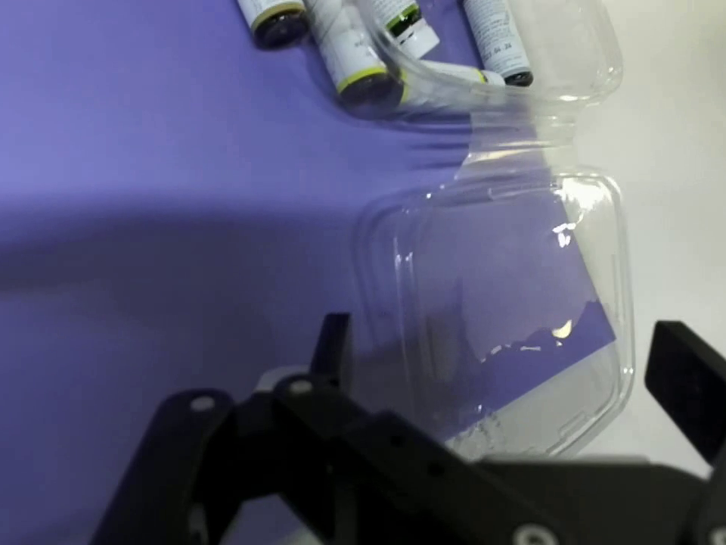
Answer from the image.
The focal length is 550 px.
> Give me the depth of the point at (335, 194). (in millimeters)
roughly 238 mm
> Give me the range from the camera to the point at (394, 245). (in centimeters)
roughly 24.9 cm
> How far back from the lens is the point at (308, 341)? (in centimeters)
roughly 21.2 cm
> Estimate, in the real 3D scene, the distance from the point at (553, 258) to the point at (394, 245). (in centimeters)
roughly 11.7 cm
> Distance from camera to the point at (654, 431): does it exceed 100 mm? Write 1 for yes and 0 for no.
1
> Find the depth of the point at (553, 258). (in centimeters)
roughly 31.5 cm
